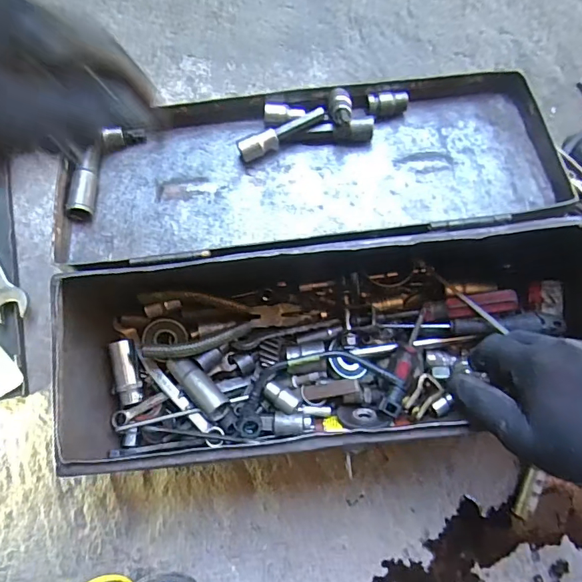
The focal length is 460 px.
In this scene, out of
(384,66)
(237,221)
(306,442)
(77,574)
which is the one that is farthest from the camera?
(384,66)

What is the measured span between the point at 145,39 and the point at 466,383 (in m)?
0.553

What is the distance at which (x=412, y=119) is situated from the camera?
1.484 ft

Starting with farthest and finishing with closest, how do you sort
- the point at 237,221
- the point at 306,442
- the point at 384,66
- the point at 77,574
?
the point at 384,66, the point at 77,574, the point at 237,221, the point at 306,442

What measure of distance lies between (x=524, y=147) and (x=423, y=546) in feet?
1.321

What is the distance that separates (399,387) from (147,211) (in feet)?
0.941

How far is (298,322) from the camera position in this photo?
1.565 feet

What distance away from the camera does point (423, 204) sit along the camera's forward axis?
1.364ft

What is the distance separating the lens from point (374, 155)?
44.1 cm

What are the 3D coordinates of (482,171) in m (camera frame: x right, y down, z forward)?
(0.177, -0.111, 0.427)

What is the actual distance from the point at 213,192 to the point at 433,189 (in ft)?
0.665

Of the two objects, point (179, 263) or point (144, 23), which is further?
point (144, 23)

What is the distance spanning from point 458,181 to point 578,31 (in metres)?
0.345

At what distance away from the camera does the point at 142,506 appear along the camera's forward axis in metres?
0.479

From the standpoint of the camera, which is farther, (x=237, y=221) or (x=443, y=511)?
(x=443, y=511)

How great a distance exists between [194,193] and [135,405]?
21.8cm

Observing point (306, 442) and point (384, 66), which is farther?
point (384, 66)

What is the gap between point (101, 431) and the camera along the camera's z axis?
1.443 feet

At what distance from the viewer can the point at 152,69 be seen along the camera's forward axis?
0.575m

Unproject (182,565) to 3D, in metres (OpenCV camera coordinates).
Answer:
(-0.110, 0.277, 0.465)

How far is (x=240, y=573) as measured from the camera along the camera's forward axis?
1.516 feet

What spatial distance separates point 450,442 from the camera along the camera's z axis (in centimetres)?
48.4

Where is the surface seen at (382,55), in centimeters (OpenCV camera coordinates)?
(11.5, -29.5, 57.7)
